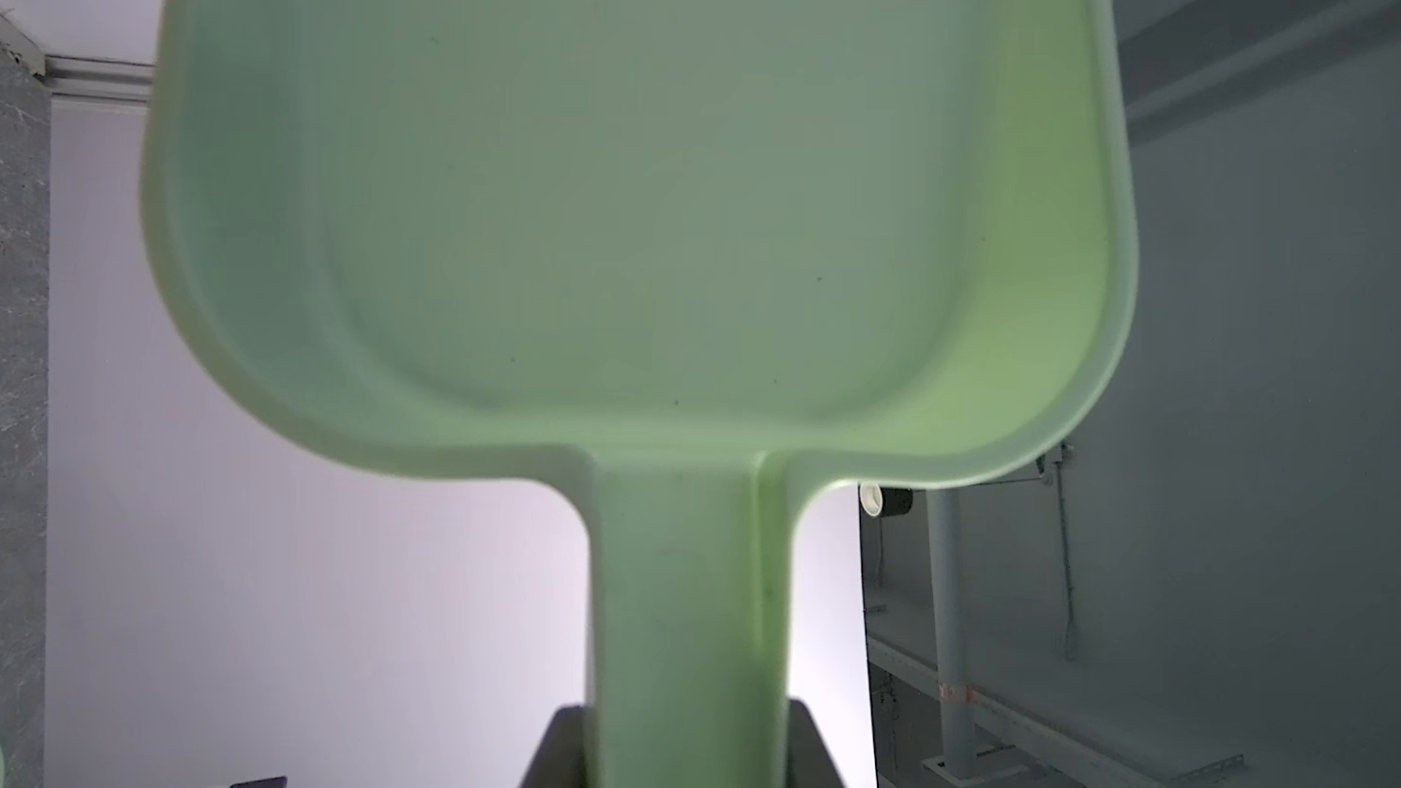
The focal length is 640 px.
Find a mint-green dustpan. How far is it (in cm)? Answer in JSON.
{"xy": [629, 157], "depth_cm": 11.5}
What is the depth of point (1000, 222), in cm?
11.9
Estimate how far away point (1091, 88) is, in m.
0.105
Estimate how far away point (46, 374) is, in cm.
59.5
